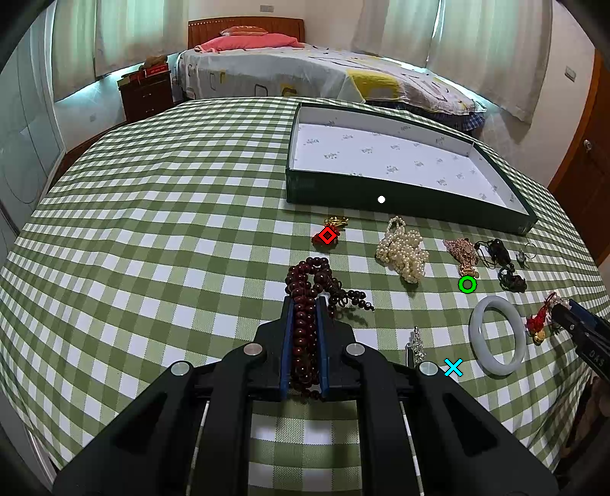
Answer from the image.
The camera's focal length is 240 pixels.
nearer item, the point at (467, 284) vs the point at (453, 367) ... point at (453, 367)
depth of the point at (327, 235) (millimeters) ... 172
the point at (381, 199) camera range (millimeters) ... 197
